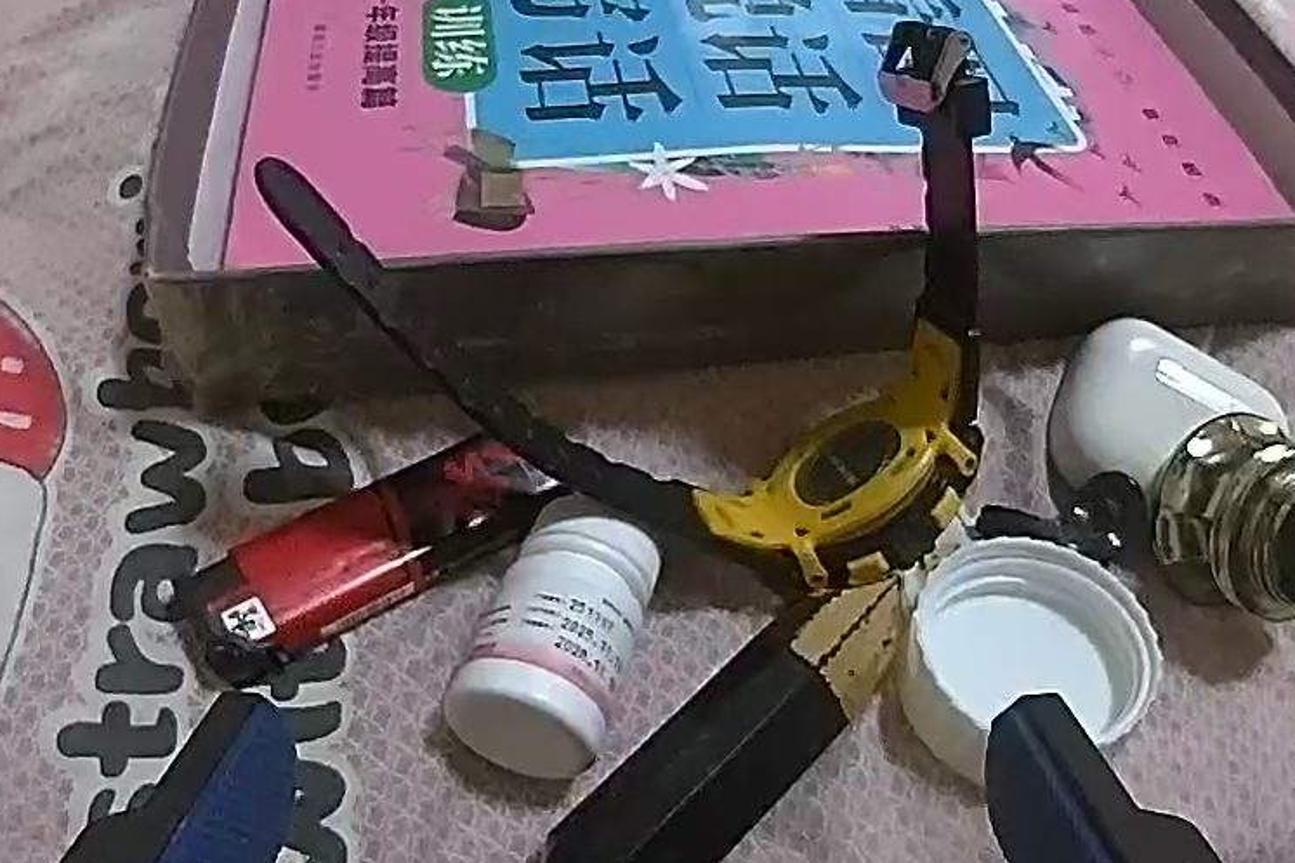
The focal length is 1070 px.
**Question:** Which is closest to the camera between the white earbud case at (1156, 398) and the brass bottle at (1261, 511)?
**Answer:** brass bottle

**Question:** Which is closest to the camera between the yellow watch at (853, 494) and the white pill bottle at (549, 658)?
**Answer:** white pill bottle

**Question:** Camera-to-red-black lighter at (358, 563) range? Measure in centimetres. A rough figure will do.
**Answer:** 19

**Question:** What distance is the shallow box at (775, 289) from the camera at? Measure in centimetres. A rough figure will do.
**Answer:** 21

